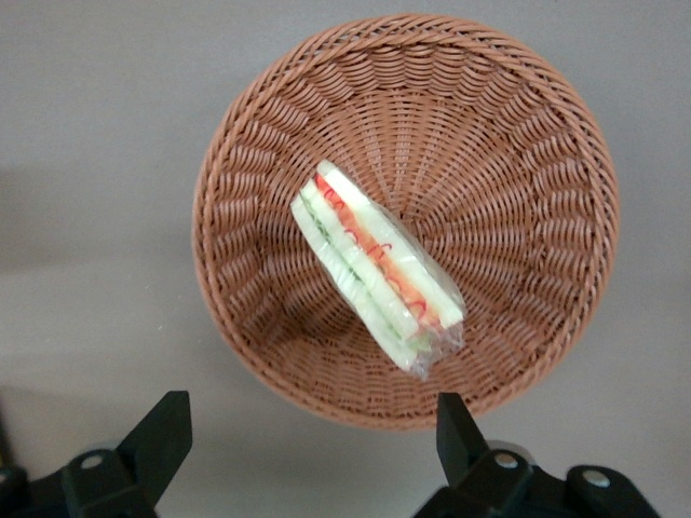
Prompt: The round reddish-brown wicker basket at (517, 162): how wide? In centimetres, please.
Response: 29.0 centimetres

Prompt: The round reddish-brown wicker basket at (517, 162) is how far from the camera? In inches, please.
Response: 12.3 inches

